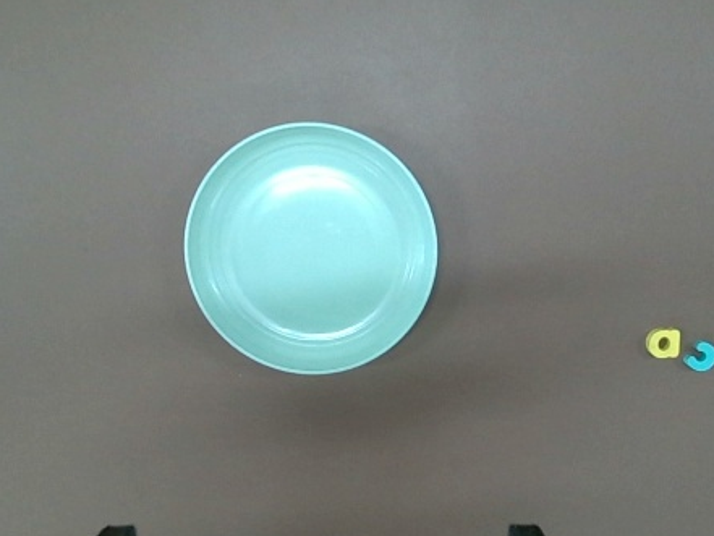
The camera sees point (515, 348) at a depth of 522 millimeters.
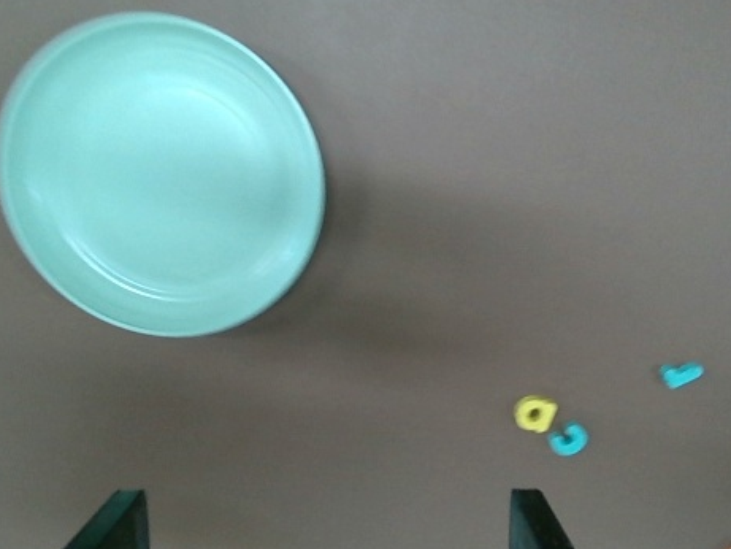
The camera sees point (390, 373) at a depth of 443 millimeters.
